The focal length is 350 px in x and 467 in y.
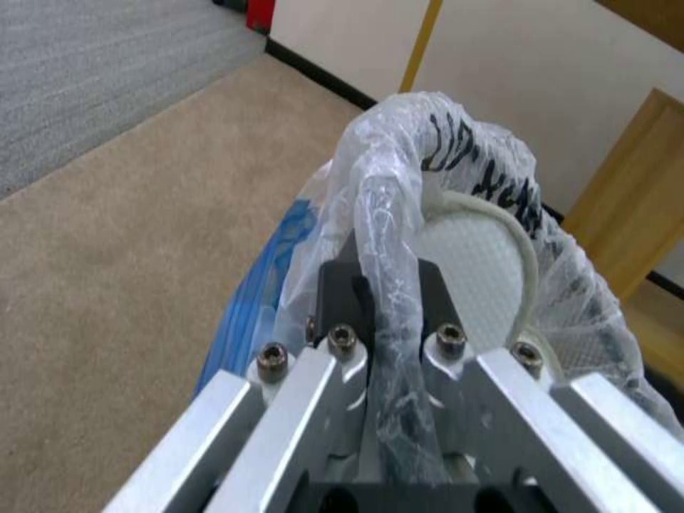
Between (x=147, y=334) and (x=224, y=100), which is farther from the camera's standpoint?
(x=224, y=100)

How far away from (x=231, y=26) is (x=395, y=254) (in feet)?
5.197

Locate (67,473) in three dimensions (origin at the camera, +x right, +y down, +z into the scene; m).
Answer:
(-0.303, 0.183, 0.378)

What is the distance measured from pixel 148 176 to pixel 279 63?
82.1cm

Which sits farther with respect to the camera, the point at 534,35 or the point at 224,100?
the point at 534,35

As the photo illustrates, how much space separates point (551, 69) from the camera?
1223mm

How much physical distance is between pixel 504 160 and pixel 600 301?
3.80 inches

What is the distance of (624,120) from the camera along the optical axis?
4.036ft

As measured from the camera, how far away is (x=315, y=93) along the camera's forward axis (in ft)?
4.330

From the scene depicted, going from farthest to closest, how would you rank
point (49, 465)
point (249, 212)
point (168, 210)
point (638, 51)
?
point (638, 51), point (249, 212), point (168, 210), point (49, 465)

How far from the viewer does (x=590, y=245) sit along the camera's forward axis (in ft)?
3.318

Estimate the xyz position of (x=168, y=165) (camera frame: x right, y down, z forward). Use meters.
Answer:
(-0.376, -0.149, 0.753)

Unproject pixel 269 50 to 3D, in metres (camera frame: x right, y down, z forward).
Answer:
(-0.283, -0.626, 1.390)

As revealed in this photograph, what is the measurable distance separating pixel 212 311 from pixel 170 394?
0.416ft

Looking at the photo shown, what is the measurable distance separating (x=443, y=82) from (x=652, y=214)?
2.406 feet

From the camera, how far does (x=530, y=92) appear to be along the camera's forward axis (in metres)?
1.263

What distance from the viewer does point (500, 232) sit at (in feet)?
0.516

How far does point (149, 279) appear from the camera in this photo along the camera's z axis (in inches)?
22.19

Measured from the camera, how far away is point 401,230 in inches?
4.12

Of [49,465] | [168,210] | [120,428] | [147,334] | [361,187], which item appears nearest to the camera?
[361,187]

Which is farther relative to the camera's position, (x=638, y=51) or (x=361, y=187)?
(x=638, y=51)

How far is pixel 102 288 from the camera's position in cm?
52.3

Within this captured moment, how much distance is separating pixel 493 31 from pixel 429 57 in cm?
22.5
